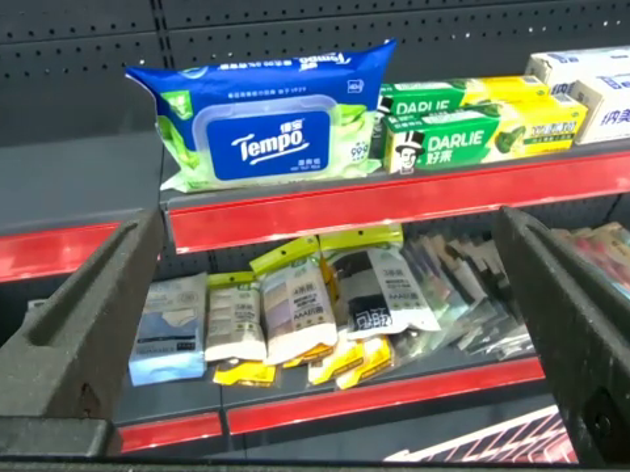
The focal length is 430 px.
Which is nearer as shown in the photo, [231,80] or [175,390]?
[231,80]

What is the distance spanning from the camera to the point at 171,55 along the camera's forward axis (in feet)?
1.665

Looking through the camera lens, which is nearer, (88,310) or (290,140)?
(88,310)

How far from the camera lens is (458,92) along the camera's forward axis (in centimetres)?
34.5

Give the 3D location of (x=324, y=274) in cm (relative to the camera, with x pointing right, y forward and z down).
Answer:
(1.6, 72.4, 6.5)

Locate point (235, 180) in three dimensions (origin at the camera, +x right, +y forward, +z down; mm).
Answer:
(-56, 299, -39)

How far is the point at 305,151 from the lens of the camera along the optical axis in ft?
0.952

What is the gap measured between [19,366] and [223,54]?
1.668 ft

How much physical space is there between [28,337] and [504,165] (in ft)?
1.062

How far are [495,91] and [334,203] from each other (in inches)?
6.48

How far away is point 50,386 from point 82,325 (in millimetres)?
15

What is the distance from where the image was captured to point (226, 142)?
279 mm

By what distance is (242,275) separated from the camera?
775mm

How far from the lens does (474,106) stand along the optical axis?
0.328 metres

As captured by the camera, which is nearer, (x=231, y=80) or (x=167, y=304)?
(x=231, y=80)

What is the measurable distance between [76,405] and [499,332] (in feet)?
2.036

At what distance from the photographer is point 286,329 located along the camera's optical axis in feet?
2.176

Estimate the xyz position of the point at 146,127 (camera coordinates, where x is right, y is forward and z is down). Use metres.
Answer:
(-0.169, 0.424, -0.109)

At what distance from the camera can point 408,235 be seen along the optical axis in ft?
2.512

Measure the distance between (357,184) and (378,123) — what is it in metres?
0.053

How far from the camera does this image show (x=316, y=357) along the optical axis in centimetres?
61.1

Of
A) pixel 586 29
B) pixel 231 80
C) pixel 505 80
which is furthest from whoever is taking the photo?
pixel 586 29

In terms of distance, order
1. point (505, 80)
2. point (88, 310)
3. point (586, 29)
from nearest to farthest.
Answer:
point (88, 310), point (505, 80), point (586, 29)
